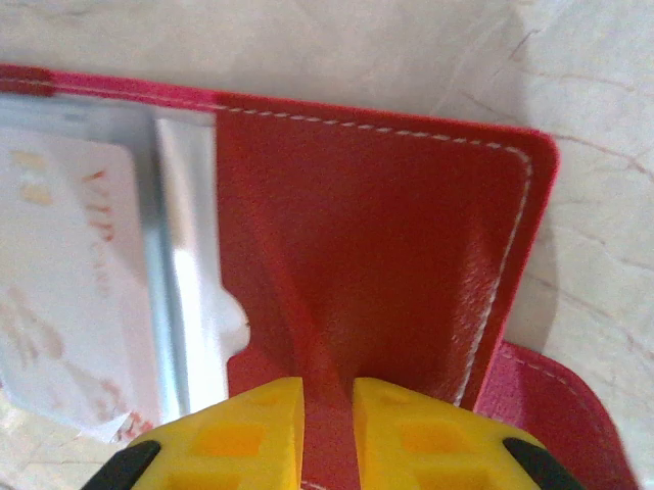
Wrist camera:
[request] Could you estimate how far the red card holder seen at (378, 230) is from the fingertips of the gripper (cm)?
[reply] 4.3 centimeters
